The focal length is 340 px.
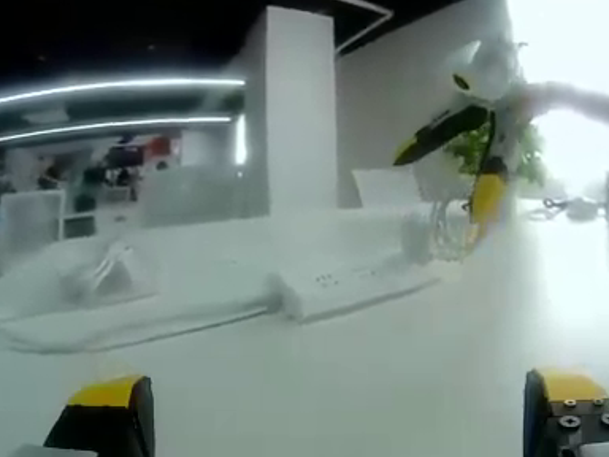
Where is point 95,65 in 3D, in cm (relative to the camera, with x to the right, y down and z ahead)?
(-253.7, -190.4, 309.5)

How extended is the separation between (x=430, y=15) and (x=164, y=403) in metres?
3.195

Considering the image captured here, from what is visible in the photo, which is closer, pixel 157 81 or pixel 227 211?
pixel 227 211

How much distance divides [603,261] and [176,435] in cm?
58.2

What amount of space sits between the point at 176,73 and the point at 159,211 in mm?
3342

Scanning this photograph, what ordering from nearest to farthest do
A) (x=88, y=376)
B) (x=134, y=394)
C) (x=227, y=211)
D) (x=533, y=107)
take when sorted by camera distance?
(x=134, y=394), (x=88, y=376), (x=533, y=107), (x=227, y=211)

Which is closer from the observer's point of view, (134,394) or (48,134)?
(134,394)

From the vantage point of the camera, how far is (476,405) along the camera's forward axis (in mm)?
155

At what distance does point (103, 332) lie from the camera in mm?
267

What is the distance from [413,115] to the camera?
2.801m

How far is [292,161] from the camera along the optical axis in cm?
281.2

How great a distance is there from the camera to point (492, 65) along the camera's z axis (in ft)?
0.887

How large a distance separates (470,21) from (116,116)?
420.3 cm

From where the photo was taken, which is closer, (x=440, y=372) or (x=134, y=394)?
(x=134, y=394)

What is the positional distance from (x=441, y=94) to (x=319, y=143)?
1.151m

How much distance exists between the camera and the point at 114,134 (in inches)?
151.85

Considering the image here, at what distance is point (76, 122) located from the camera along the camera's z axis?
11.640ft

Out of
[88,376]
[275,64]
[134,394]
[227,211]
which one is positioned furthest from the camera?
[275,64]

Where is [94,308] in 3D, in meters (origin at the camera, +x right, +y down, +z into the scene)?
(-0.244, 0.092, 0.325)

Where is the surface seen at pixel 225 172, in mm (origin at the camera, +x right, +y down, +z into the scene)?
(-317, -224, 1311)

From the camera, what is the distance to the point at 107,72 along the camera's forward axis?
3.323 m

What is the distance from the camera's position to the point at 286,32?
8.456 ft

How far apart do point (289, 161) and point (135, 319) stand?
2586 mm
